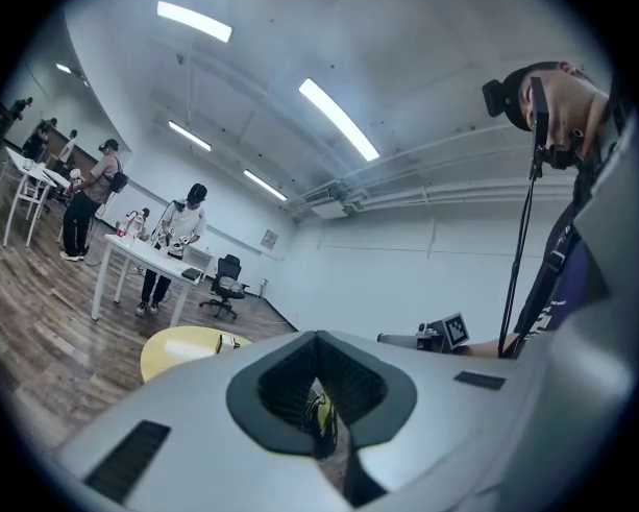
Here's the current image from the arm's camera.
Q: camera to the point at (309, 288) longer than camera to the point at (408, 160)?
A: yes
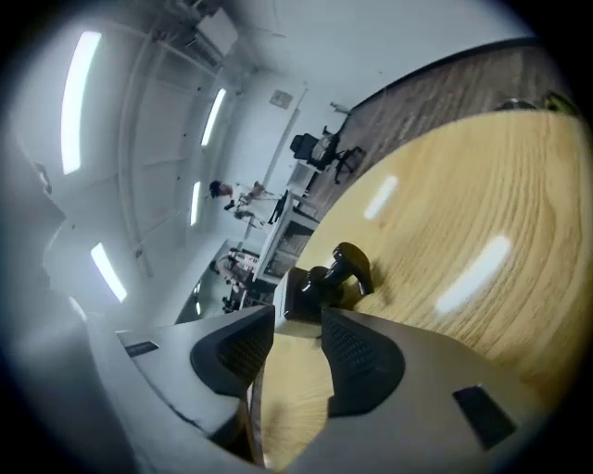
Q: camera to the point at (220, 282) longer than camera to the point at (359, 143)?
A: yes
